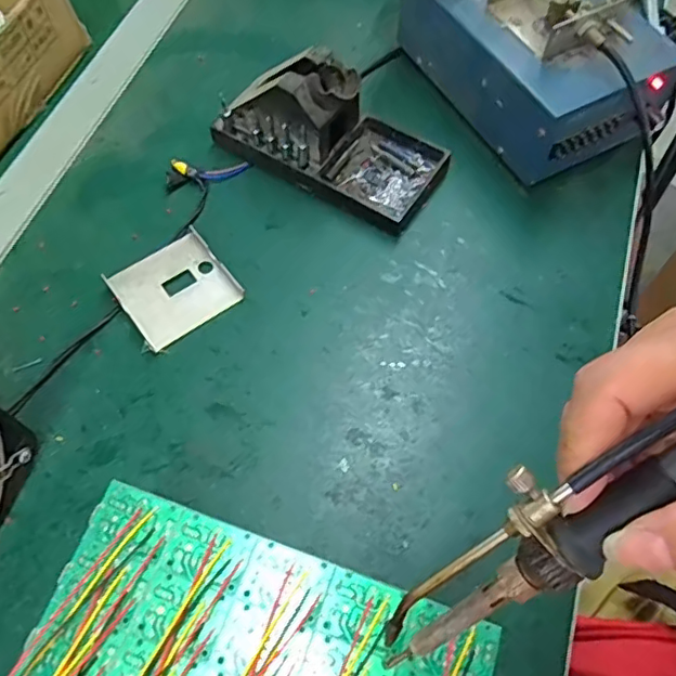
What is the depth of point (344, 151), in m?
0.386
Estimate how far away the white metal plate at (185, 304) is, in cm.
39.7
